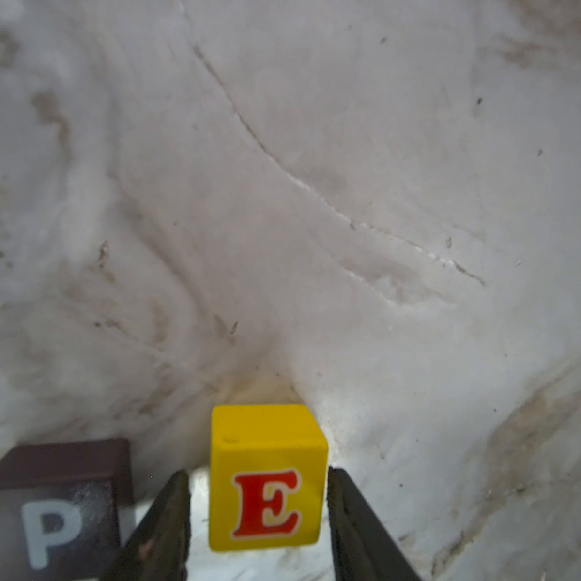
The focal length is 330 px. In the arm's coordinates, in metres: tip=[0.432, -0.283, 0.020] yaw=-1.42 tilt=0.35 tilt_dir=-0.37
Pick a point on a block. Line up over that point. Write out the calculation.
Block: at (267, 440)
Spot straight below the gripper: (263, 486)
Gap right in the picture: about -0.002 m
Gap up in the picture: about 0.022 m
Picture right, in the arm's axes = (cos(yaw), sin(yaw)) = (cos(-1.42), sin(-1.42)) = (0.150, -0.989)
Picture up, in the arm's axes = (-sin(yaw), cos(yaw)) = (0.989, 0.150)
Move = gap right * picture right + gap up * picture up = -0.002 * (0.150, -0.989) + 0.022 * (0.989, 0.150) = (0.021, 0.005) m
New position = tip + move = (0.432, -0.283) + (0.021, 0.005) = (0.453, -0.278) m
Distance to move = sqrt(0.021^2 + 0.005^2) = 0.022 m
Lined up before moving (within 0.02 m)? 0.022 >= 0.02, so no
